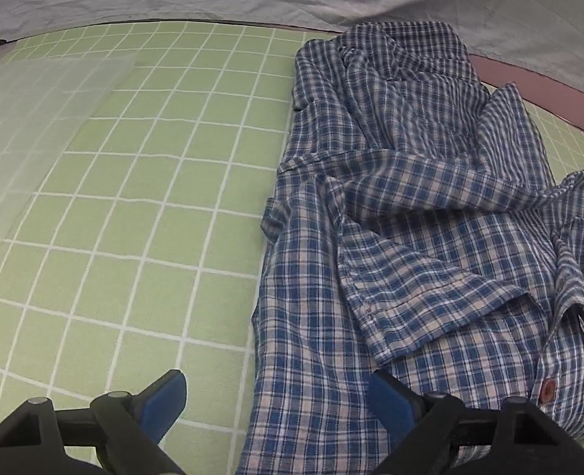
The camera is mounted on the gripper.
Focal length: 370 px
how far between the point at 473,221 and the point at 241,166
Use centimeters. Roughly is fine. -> 16 cm
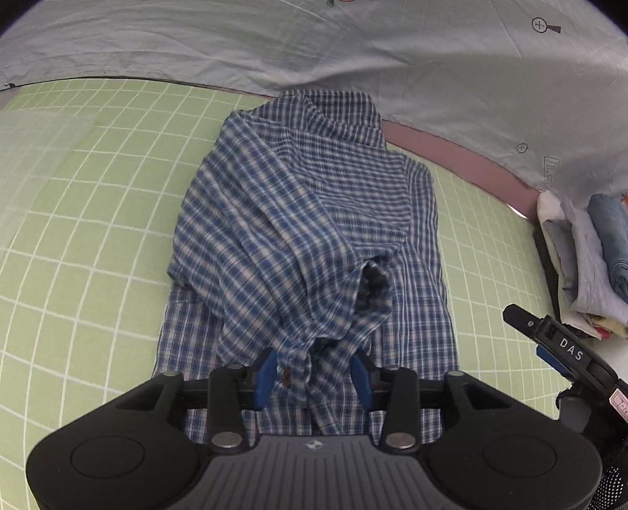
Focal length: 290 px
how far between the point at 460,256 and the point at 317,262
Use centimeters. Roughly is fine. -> 27 cm
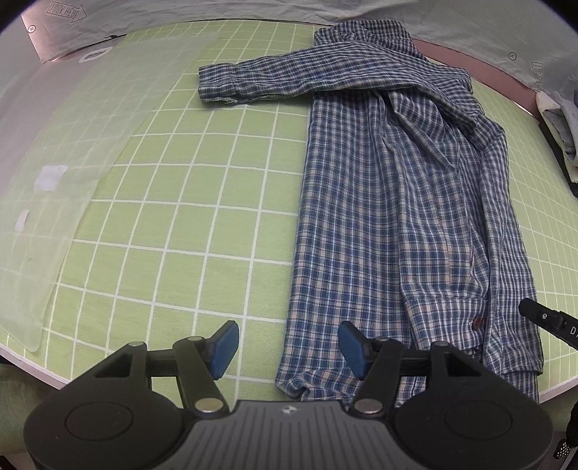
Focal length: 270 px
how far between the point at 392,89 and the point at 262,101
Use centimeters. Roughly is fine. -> 16 cm
